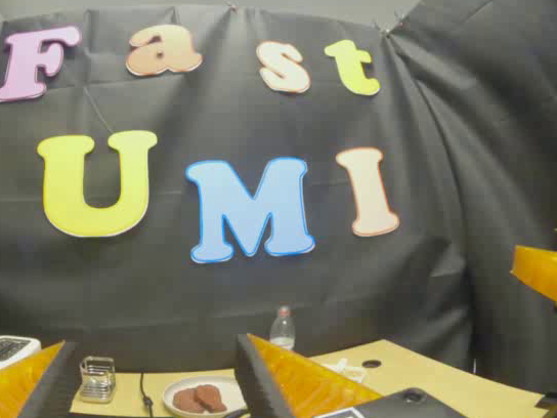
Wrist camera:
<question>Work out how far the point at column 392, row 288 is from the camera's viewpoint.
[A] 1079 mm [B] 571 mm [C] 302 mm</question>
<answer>[A] 1079 mm</answer>
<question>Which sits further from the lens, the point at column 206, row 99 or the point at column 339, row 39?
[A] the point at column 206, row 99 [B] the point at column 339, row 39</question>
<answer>[B] the point at column 339, row 39</answer>
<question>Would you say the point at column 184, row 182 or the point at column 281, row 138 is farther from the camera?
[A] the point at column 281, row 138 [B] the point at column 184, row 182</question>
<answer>[A] the point at column 281, row 138</answer>
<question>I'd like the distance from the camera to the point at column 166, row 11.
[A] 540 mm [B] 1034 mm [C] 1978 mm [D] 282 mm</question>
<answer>[B] 1034 mm</answer>
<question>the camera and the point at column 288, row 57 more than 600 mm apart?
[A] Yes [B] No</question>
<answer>[A] Yes</answer>
